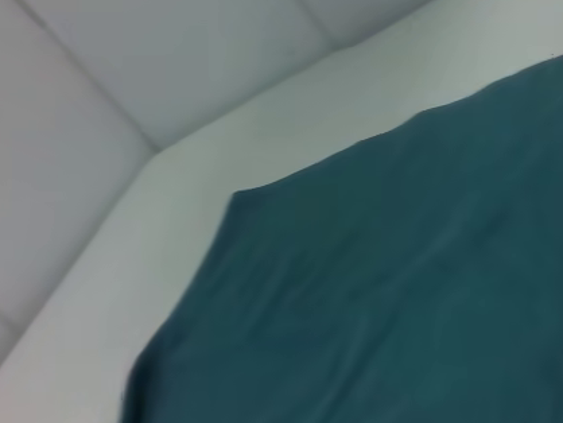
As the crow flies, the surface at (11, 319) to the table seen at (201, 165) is 320 millimeters.
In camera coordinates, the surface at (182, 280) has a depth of 825 millimeters.
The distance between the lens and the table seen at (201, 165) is 1098 millimeters.
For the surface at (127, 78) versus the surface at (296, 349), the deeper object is the surface at (127, 78).
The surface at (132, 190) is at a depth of 1241 millimeters.
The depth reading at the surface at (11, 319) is 1086 millimeters.
